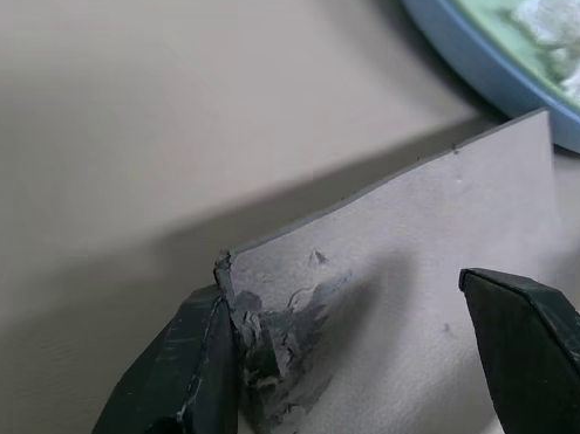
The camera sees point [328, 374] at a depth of ten centimetres.
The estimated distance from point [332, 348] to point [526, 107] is thirteen centimetres.
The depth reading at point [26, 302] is nine centimetres.
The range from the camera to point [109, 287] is nine centimetres.
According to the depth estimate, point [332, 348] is ten centimetres from the camera.
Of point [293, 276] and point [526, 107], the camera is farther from point [526, 107].
